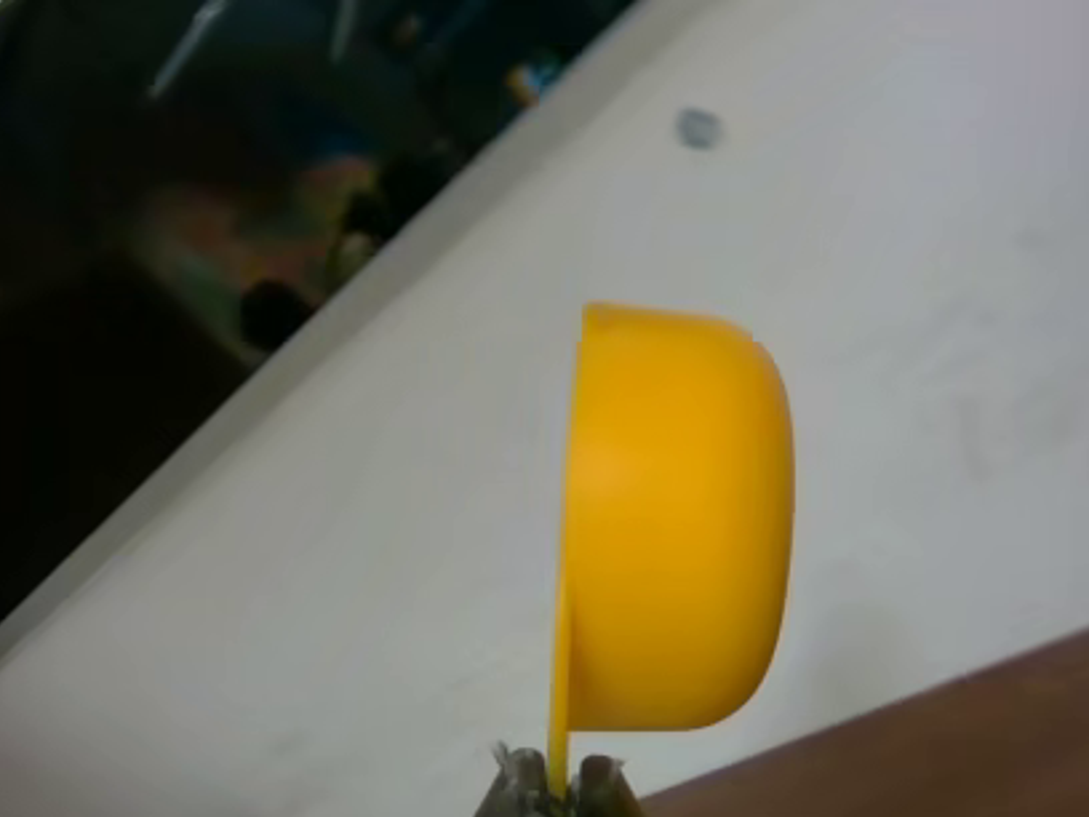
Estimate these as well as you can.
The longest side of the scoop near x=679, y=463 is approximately 0.051 meters.
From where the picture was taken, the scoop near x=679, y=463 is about 0.096 meters away.
